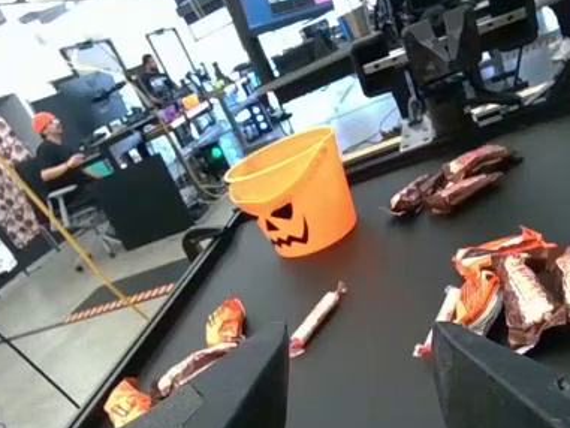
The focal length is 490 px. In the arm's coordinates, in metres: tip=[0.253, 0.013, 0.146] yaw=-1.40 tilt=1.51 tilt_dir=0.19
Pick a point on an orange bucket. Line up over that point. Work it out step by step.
Orange bucket: at (286, 183)
Spot straight below the gripper: below the picture
Error right in the picture ~ -0.074 m
Error up in the picture ~ 0.431 m
Picture right, in the arm's axes = (cos(yaw), sin(yaw)) = (cos(-1.40), sin(-1.40)) = (0.170, -0.985)
Picture up, in the arm's axes = (-sin(yaw), cos(yaw)) = (0.985, 0.170)
Move = error right * picture right + error up * picture up = -0.074 * (0.170, -0.985) + 0.431 * (0.985, 0.170) = (0.412, 0.146) m
Target = tip + move = (0.253, 0.013) + (0.412, 0.146) = (0.665, 0.159) m
Distance to move = sqrt(0.412**2 + 0.146**2) = 0.437 m
Lined up before moving (within 0.02 m)? 0.437 >= 0.02, so no
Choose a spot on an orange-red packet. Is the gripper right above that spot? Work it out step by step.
Orange-red packet: at (127, 401)
Spot straight below the gripper: below the picture
Error right in the picture ~ -0.253 m
Error up in the picture ~ 0.246 m
Picture right, in the arm's axes = (cos(yaw), sin(yaw)) = (cos(-1.40), sin(-1.40)) = (0.170, -0.985)
Picture up, in the arm's axes = (-sin(yaw), cos(yaw)) = (0.985, 0.170)
Move = error right * picture right + error up * picture up = -0.253 * (0.170, -0.985) + 0.246 * (0.985, 0.170) = (0.199, 0.291) m
Target = tip + move = (0.253, 0.013) + (0.199, 0.291) = (0.452, 0.304) m
Distance to move = sqrt(0.199**2 + 0.291**2) = 0.353 m
Lined up (within 0.02 m)? 0.353 >= 0.02, so no
